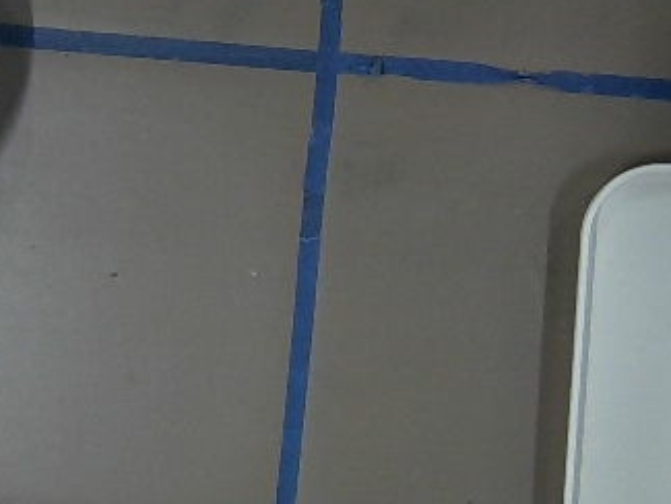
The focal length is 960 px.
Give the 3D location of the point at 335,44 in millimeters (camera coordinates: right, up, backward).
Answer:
(0, 97, -446)

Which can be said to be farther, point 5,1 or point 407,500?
point 407,500

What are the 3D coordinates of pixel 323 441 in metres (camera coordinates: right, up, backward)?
(-0.006, -0.094, -0.479)

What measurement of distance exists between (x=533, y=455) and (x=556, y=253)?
0.338 ft

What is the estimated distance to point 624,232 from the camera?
466 millimetres

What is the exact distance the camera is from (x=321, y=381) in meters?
0.474

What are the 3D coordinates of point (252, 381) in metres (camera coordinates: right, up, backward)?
(-0.041, -0.064, -0.472)

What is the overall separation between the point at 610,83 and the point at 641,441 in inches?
6.95

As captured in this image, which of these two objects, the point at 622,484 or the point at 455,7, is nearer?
the point at 455,7

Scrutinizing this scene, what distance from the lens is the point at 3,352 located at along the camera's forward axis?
1.519 feet

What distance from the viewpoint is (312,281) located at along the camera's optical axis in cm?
46.5

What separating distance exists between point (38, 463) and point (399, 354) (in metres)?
0.188

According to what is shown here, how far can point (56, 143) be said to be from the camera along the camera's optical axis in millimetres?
448

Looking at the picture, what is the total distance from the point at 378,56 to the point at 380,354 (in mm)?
143

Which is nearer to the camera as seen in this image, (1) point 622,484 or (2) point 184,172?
(2) point 184,172

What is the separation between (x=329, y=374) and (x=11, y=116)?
7.73 inches

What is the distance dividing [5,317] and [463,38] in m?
0.256

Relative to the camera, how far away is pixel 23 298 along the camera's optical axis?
1.507ft

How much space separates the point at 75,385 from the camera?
468 millimetres

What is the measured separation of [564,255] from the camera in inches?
18.49

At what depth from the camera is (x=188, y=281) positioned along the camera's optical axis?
0.462 meters
